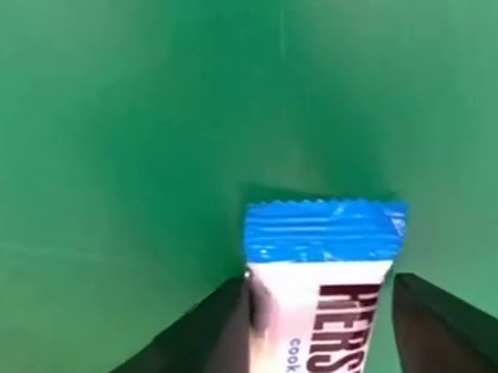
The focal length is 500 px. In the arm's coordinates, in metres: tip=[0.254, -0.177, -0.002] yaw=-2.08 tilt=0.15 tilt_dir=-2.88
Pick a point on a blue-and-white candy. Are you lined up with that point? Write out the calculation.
Blue-and-white candy: at (320, 347)
Going straight down, the gripper lands at: (317, 307)
Gap right in the image ~ -0.001 m
Gap up in the image ~ -0.004 m
Image right, in the arm's axes = (cos(yaw), sin(yaw)) = (cos(-2.08), sin(-2.08)) = (-0.487, -0.873)
Image up, in the arm's axes = (-sin(yaw), cos(yaw)) = (0.873, -0.487)
Move = gap right * image right + gap up * image up = -0.001 * (-0.487, -0.873) + (-0.004) * (0.873, -0.487) = (-0.003, 0.003) m
Goal = tip + move = (0.254, -0.177) + (-0.003, 0.003) = (0.251, -0.174) m
Length of the move = sqrt((-0.003)**2 + 0.003**2) = 0.004 m
Lined up (within 0.02 m)? 0.004 < 0.02, so yes
